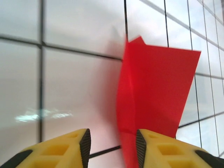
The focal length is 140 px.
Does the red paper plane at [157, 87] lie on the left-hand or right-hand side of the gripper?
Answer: right
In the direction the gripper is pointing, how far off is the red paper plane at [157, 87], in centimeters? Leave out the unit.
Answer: 6.5
